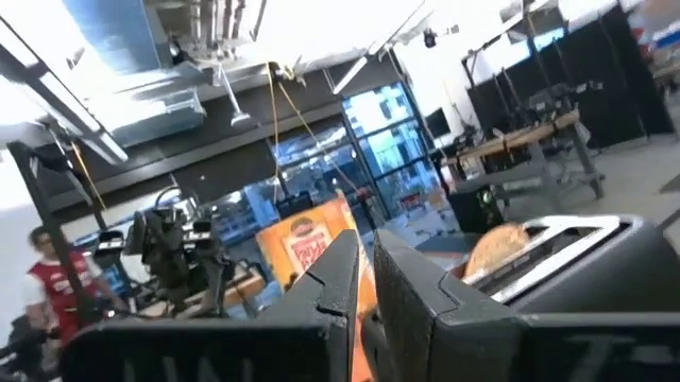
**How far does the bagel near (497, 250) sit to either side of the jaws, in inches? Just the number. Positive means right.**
+5.1

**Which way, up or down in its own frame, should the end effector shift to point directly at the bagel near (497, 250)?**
down

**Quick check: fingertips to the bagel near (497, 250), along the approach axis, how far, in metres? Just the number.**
0.168

